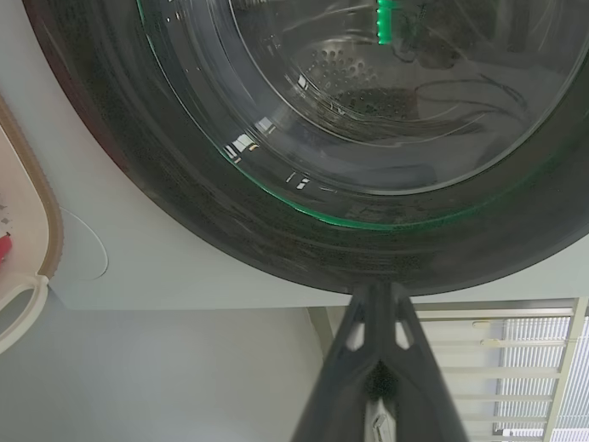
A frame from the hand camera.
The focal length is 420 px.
3D dist the spot at pixel 68,327 to the spot at pixel 535,54 (centimetres): 63.1
the spot at pixel 36,245 depth value (centimetres): 46.2
the spot at pixel 540,243 z-depth (centimetres): 33.8
depth of the spot at pixel 74,141 (centimetres): 44.9
